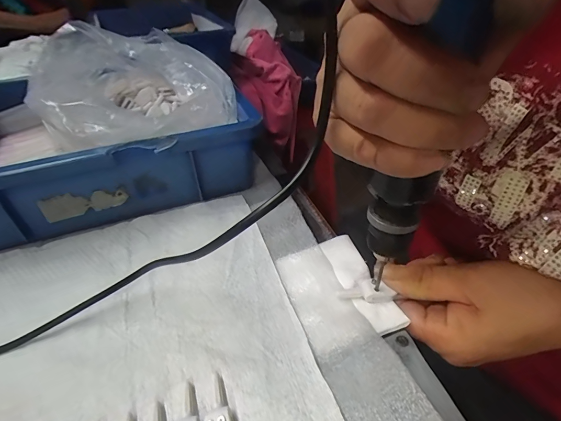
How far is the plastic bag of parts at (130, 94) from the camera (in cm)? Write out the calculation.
Endpoints: (25, 103), (224, 71)
Physical size ≈ 20.6 cm
Apparent size = √((224 - 25)² + (103 - 71)²) = 202 px
Focal length ≈ 340 px
Depth = focal length · physical size / apparent size = 340 · 20.6 / 202 = 34.7 cm
